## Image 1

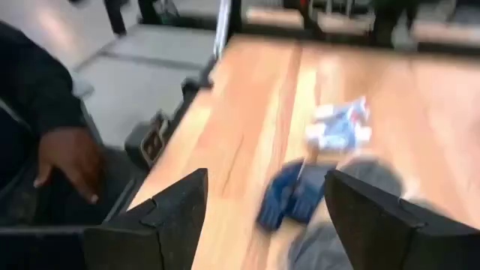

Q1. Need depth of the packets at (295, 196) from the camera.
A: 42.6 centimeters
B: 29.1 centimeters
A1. B

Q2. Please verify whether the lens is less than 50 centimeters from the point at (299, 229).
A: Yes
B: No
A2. A

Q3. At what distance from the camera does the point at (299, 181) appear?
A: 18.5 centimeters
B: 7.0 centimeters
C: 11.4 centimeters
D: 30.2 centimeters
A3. D

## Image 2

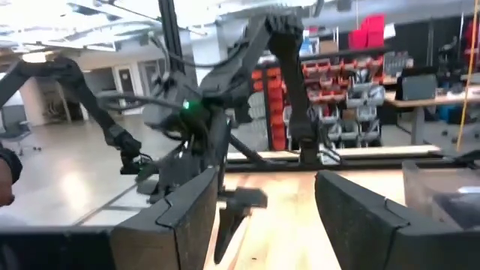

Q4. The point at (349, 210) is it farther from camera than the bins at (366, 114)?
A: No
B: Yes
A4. A

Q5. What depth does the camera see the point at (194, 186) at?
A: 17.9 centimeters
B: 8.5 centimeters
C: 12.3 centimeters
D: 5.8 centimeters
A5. B

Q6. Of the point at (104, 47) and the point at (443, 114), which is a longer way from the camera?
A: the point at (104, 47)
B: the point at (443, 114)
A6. A

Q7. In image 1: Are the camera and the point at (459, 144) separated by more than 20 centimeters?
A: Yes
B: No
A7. A

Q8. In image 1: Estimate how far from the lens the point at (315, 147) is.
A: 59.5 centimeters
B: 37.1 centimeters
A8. B

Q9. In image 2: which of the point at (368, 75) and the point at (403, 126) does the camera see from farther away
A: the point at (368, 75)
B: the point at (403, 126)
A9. B

